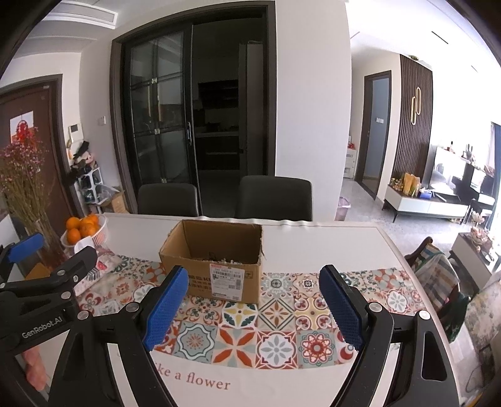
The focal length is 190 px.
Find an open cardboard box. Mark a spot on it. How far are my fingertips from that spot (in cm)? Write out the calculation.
Where the fingertips would meet: at (254, 268), depth ~ 12.9 cm
Open cardboard box: at (215, 265), depth ~ 39.2 cm
Forward = object depth - fingertip depth = 39.2 - 12.9 = 26.3 cm
Right of the fingertips ~ -8.0 cm
Down from the fingertips ~ 7.0 cm
Total distance = sqrt(forward**2 + right**2 + down**2) = sqrt(26.3**2 + (-8.0)**2 + 7.0**2) = 28.4 cm
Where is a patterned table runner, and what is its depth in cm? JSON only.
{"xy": [275, 326], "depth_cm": 40.4}
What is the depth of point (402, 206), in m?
1.975
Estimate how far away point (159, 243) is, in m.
0.677
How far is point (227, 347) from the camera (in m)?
0.354
